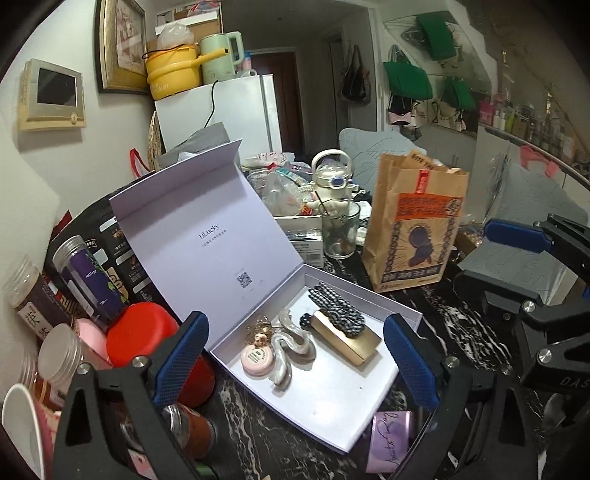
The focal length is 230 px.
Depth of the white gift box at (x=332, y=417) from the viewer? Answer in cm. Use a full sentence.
The distance from the camera to the white gift box at (x=332, y=417) is 23.6 centimetres.

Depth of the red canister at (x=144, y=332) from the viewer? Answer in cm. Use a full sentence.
The distance from the camera to the red canister at (x=144, y=332) is 19.4 centimetres.

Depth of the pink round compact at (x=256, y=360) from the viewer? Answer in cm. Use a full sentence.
The distance from the camera to the pink round compact at (x=256, y=360) is 29.5 centimetres.

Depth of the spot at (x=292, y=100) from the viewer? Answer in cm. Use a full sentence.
The distance from the camera to the spot at (x=292, y=100) is 317.1 centimetres.

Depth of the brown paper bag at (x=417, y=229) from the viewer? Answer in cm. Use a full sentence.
The distance from the camera to the brown paper bag at (x=417, y=229) is 32.2 centimetres.

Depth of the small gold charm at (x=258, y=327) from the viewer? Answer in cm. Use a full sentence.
The distance from the camera to the small gold charm at (x=258, y=327) is 32.0 centimetres.

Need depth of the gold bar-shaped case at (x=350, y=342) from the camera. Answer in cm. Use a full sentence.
Seen from the camera, the gold bar-shaped case at (x=350, y=342) lies at a depth of 28.5 centimetres.

